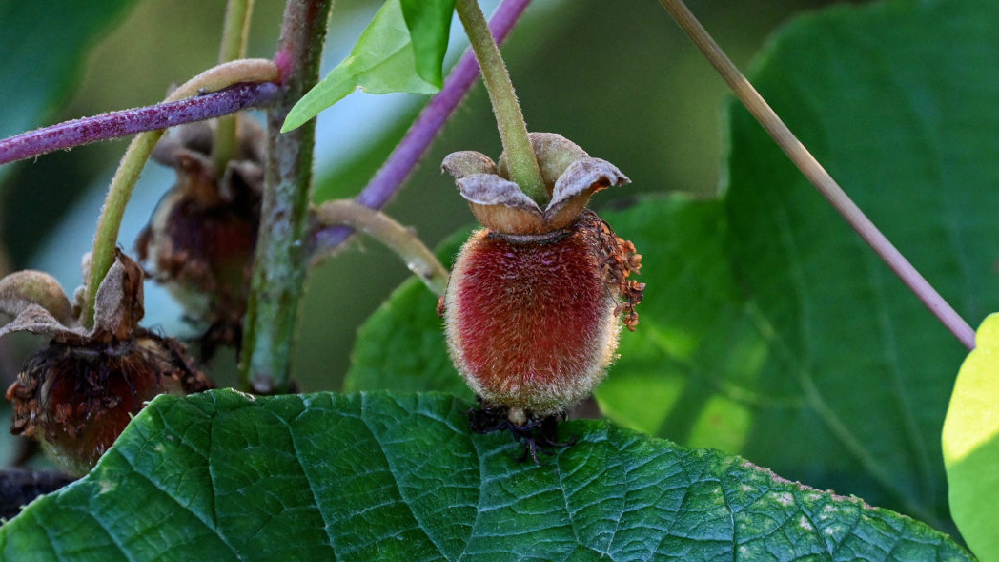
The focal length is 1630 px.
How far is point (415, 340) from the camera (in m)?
0.217
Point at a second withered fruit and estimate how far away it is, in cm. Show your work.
Position in the image: (537, 288)
Endpoints: (532, 456), (546, 135)
Apparent size = √((546 − 532)² + (456 − 135)²) = 321 px
True size ≈ 3.1 cm
Depth = focal length × true size / apparent size = 1630 × 3.1 / 321 = 15.7 cm
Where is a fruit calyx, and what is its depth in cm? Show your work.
Position in the image: (517, 204)
Endpoints: (458, 190), (626, 178)
Apparent size = √((626 − 458)² + (190 − 178)²) = 168 px
True size ≈ 1.6 cm
Depth = focal length × true size / apparent size = 1630 × 1.6 / 168 = 15.5 cm
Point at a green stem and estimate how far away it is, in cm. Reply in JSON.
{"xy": [289, 176], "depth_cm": 17.3}
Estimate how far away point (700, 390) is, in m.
0.238
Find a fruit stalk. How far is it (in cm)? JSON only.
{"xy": [240, 29], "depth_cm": 18.4}
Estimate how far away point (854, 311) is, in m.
0.241
